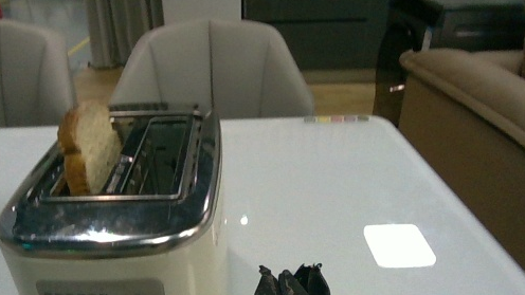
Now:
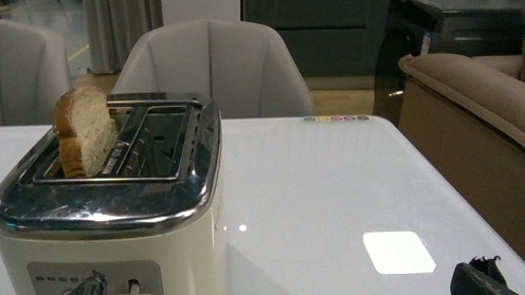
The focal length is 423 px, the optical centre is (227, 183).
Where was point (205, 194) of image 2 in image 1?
[207, 211]
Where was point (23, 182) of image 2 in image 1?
[31, 200]
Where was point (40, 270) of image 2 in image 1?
[48, 287]
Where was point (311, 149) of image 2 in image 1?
[311, 151]
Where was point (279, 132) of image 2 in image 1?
[280, 134]
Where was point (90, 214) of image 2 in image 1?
[96, 233]
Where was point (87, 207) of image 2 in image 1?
[93, 227]
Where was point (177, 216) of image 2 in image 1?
[179, 236]
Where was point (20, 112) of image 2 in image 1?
[22, 112]
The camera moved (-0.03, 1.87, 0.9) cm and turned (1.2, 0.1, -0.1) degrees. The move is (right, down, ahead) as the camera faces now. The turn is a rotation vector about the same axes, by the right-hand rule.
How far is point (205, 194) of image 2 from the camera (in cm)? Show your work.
In image 1: (207, 211)
Lens distortion: small
With the camera's turn undone = (207, 211) rotated by (-1.2, -0.1, 0.1) degrees = (206, 220)
Parallax in y = 220 − 194 = 26 px
Pixels from centre = 220 − 183 = 37 px
Depth = (focal length × move down − pixels from centre × move ahead) / parallax = (423 × 1.87 − 37 × 0.9) / 26 = (791.01 − 33.3) / 26 = 757.71 / 26 = 29.1 cm
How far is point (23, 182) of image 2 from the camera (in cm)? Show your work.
In image 1: (31, 200)
Lens distortion: small
With the camera's turn undone = (31, 200) rotated by (-1.2, -0.1, 0.1) degrees = (30, 209)
Parallax in y = 209 − 182 = 27 px
Pixels from centre = 209 − 183 = 26 px
Depth = (focal length × move down − pixels from centre × move ahead) / parallax = (423 × 1.87 − 26 × 0.9) / 27 = (791.01 − 23.4) / 27 = 767.61 / 27 = 28.4 cm
